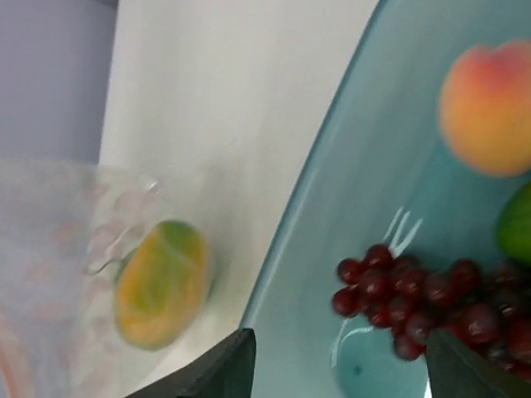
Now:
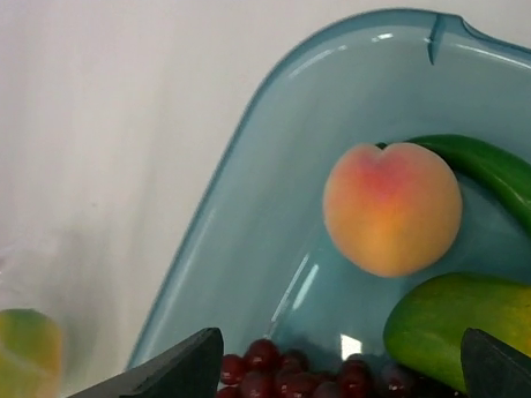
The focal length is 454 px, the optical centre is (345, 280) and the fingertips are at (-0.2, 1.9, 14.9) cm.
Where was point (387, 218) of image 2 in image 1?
[500, 113]
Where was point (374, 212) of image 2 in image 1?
[486, 108]
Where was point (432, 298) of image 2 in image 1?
out of view
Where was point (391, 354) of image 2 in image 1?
[502, 246]
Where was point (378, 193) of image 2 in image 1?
[491, 87]
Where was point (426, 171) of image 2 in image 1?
out of view
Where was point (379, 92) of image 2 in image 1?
out of view
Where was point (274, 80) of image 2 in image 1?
out of view
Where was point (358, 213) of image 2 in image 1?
[470, 111]
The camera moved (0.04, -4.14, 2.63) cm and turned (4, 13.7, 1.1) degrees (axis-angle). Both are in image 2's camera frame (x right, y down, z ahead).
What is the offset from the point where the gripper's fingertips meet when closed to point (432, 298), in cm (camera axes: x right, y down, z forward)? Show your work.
In image 1: out of view, so can't triangulate
Depth by eye ≈ 23.1 cm
Right of the camera = (x - centre x) × depth / focal length = (432 - 345) × 23.1 / 454 = 4.4 cm
Down from the camera = (y - centre y) × depth / focal length = (298 - 280) × 23.1 / 454 = 0.9 cm
From the fingertips = (right, down, depth) - fingertips = (4.4, 0.9, 23.1) - (-0.2, 1.9, 14.9) = (4.6, -1.0, 8.2) cm
Would closing now pinch that exact spot? no
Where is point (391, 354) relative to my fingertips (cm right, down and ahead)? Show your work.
In image 1: (502, 246)
Lens distortion: small
Corrected for the turn = (502, 246) rotated by (-4, -13.7, -1.1) degrees = (387, 277)
Disparity in y = 277 - 354 = -77 px
Pixels from centre = 277 - 280 = -3 px
Depth = (focal length × move down - pixels from centre × move ahead) / disparity = (454 × (-4.14) - (-3) × 2.63) / (-77) = (-1879.56 - (-7.89)) / (-77) = -1871.67 / (-77) = 24.3 cm
Right of the camera = (x - centre x) × depth / focal length = (391 - 345) × 24.3 / 454 = 2.5 cm
Down from the camera = (y - centre y) × depth / focal length = (354 - 280) × 24.3 / 454 = 4.0 cm
From the fingertips = (right, down, depth) - fingertips = (2.5, 4.0, 24.3) - (-0.2, 1.9, 14.9) = (2.7, 2.1, 9.4) cm
Would closing now pinch that exact spot? no
